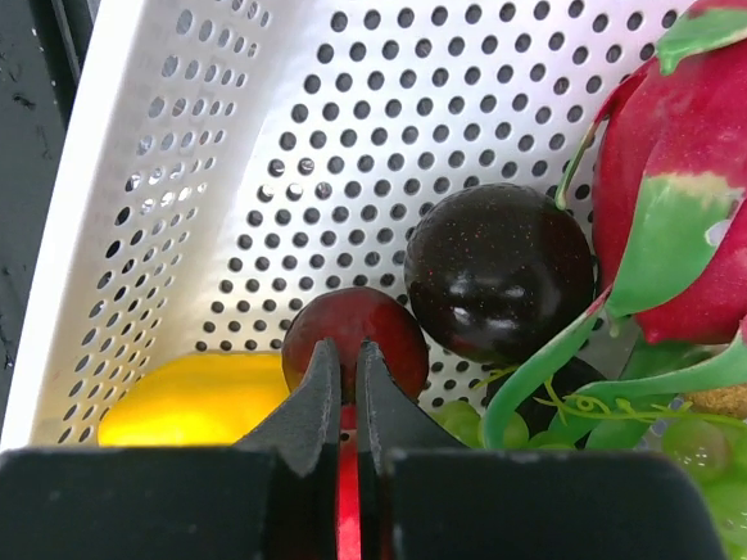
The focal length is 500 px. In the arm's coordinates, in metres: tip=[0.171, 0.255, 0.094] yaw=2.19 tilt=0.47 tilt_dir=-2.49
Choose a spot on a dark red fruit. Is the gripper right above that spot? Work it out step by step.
Dark red fruit: at (358, 315)
Spot straight below the gripper: (353, 322)
Offset right in the image ≈ 0.001 m
Offset up in the image ≈ 0.002 m
Image right, in the arm's axes = (cos(yaw), sin(yaw)) = (cos(2.19), sin(2.19)) = (-0.580, 0.814)
Image up, in the arm's axes = (-sin(yaw), cos(yaw)) = (-0.814, -0.580)
Move = offset right × image right + offset up × image up = 0.001 × (-0.580, 0.814) + 0.002 × (-0.814, -0.580) = (-0.002, 0.000) m
New position = tip + move = (0.171, 0.255) + (-0.002, 0.000) = (0.169, 0.255) m
Distance to move = √((-0.002)² + 0.000²) = 0.002 m
Lined up (within 0.02 m)? 0.002 < 0.02, so yes
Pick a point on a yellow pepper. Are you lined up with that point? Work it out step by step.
Yellow pepper: at (197, 400)
Spot straight below the gripper: (353, 322)
Offset right in the image ≈ -0.060 m
Offset up in the image ≈ -0.037 m
Image right, in the arm's axes = (cos(yaw), sin(yaw)) = (cos(2.19), sin(2.19)) = (-0.580, 0.814)
Image up, in the arm's axes = (-sin(yaw), cos(yaw)) = (-0.814, -0.580)
Move = offset right × image right + offset up × image up = -0.060 × (-0.580, 0.814) + (-0.037) × (-0.814, -0.580) = (0.065, -0.027) m
New position = tip + move = (0.171, 0.255) + (0.065, -0.027) = (0.236, 0.228) m
Distance to move = √(0.065² + (-0.027)²) = 0.070 m
Lined up (within 0.02 m)? 0.070 ≥ 0.02, so no
